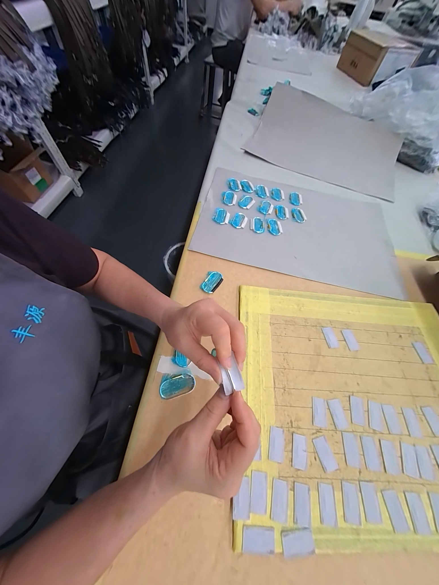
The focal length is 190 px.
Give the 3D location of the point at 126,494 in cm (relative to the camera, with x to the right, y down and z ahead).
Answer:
(-10.1, 22.0, 20.4)

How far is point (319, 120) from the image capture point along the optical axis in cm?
78.4

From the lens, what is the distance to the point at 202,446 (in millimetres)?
185

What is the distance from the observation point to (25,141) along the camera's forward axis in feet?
3.582

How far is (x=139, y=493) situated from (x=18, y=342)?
0.653 feet

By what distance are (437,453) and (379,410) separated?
0.097 m

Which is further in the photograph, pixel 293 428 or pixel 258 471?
pixel 293 428

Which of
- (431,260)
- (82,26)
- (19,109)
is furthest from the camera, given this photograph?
(82,26)

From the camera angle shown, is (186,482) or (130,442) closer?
(186,482)

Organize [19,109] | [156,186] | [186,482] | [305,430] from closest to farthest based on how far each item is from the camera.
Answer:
[186,482]
[305,430]
[19,109]
[156,186]

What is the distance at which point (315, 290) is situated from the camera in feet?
1.446

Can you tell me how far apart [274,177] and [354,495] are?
0.807 metres

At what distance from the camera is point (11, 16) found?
0.818 metres

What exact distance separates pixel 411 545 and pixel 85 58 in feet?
7.688

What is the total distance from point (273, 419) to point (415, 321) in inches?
15.40

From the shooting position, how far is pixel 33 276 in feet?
0.658

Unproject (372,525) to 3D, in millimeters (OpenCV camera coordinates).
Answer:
(212, 323, 261)

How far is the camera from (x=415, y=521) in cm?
26.5

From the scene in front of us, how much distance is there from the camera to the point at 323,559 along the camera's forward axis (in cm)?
25.1

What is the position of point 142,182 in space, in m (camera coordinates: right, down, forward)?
(-0.765, -1.101, 1.880)

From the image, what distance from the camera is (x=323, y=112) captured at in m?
0.763

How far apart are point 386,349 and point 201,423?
0.408 meters

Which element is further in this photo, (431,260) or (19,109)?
(19,109)
